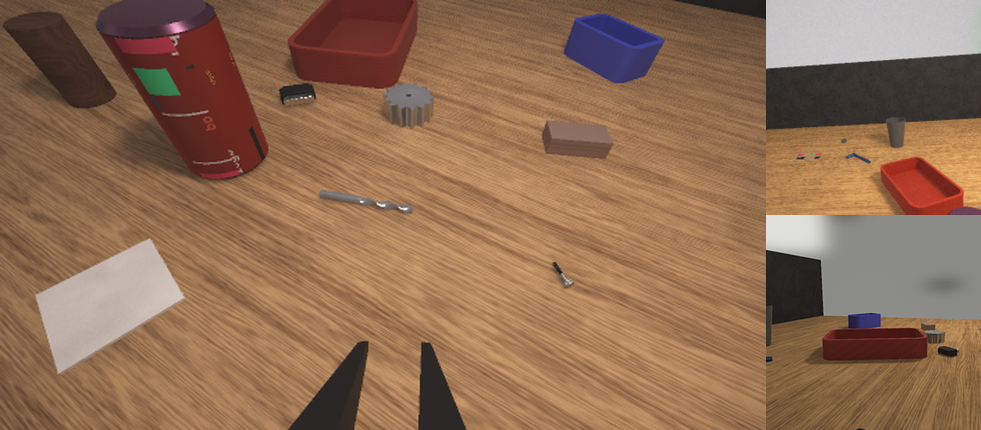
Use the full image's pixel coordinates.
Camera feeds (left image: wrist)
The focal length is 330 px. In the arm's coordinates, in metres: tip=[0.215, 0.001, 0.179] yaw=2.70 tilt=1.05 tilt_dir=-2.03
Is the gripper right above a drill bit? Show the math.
Drill bit: pixel (363, 200)
Where the gripper would land if lowered vertically: (399, 402)
Offset right in the image ≈ -0.038 m
Offset up in the image ≈ 0.142 m
Image right, in the arm's axes = (cos(yaw), sin(yaw)) = (cos(2.70), sin(2.70)) = (-0.904, 0.427)
Image up, in the arm's axes = (-sin(yaw), cos(yaw)) = (-0.427, -0.904)
Move = offset right × image right + offset up × image up = -0.038 × (-0.904, 0.427) + 0.142 × (-0.427, -0.904) = (-0.026, -0.145) m
Target = tip + move = (0.215, 0.001) + (-0.026, -0.145) = (0.189, -0.144) m
Distance to move = √((-0.026)² + (-0.145)²) = 0.147 m
Lined up (within 0.02 m)? 0.147 ≥ 0.02, so no
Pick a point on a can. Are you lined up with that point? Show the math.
Can: pixel (186, 81)
Where the gripper would land if lowered vertically: (399, 402)
Offset right in the image ≈ -0.148 m
Offset up in the image ≈ 0.166 m
Image right, in the arm's axes = (cos(yaw), sin(yaw)) = (cos(2.70), sin(2.70)) = (-0.904, 0.427)
Image up, in the arm's axes = (-sin(yaw), cos(yaw)) = (-0.427, -0.904)
Move = offset right × image right + offset up × image up = -0.148 × (-0.904, 0.427) + 0.166 × (-0.427, -0.904) = (0.063, -0.213) m
Target = tip + move = (0.215, 0.001) + (0.063, -0.213) = (0.278, -0.212) m
Distance to move = √(0.063² + (-0.213)²) = 0.222 m
Lined up (within 0.02 m)? 0.222 ≥ 0.02, so no
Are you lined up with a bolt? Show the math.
Bolt: pixel (562, 275)
Where the gripper would land if lowered vertically: (399, 402)
Offset right in the image ≈ 0.108 m
Offset up in the image ≈ 0.080 m
Image right, in the arm's axes = (cos(yaw), sin(yaw)) = (cos(2.70), sin(2.70)) = (-0.904, 0.427)
Image up, in the arm's axes = (-sin(yaw), cos(yaw)) = (-0.427, -0.904)
Move = offset right × image right + offset up × image up = 0.108 × (-0.904, 0.427) + 0.080 × (-0.427, -0.904) = (-0.132, -0.026) m
Target = tip + move = (0.215, 0.001) + (-0.132, -0.026) = (0.083, -0.025) m
Distance to move = √((-0.132)² + (-0.026)²) = 0.135 m
Lined up (within 0.02 m)? 0.135 ≥ 0.02, so no
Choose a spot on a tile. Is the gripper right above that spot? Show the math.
Tile: pixel (106, 303)
Where the gripper would land if lowered vertically: (399, 402)
Offset right in the image ≈ -0.184 m
Offset up in the image ≈ 0.051 m
Image right, in the arm's axes = (cos(yaw), sin(yaw)) = (cos(2.70), sin(2.70)) = (-0.904, 0.427)
Image up, in the arm's axes = (-sin(yaw), cos(yaw)) = (-0.427, -0.904)
Move = offset right × image right + offset up × image up = -0.184 × (-0.904, 0.427) + 0.051 × (-0.427, -0.904) = (0.145, -0.125) m
Target = tip + move = (0.215, 0.001) + (0.145, -0.125) = (0.360, -0.124) m
Distance to move = √(0.145² + (-0.125)²) = 0.191 m
Lined up (within 0.02 m)? 0.191 ≥ 0.02, so no
